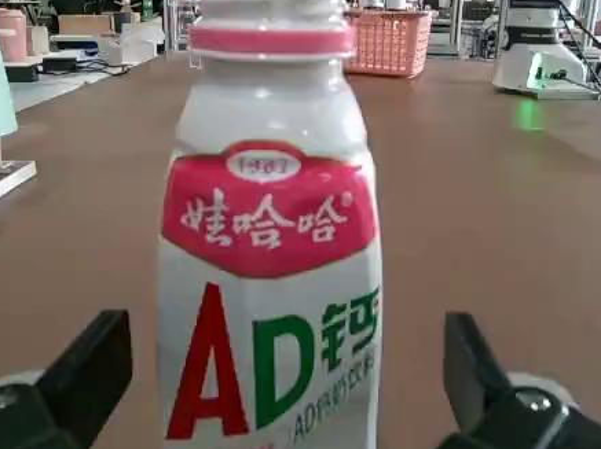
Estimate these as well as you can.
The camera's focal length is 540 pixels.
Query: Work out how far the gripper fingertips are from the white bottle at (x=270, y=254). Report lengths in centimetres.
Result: It's 4.9 centimetres.
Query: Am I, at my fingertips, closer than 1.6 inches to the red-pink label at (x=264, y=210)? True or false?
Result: false
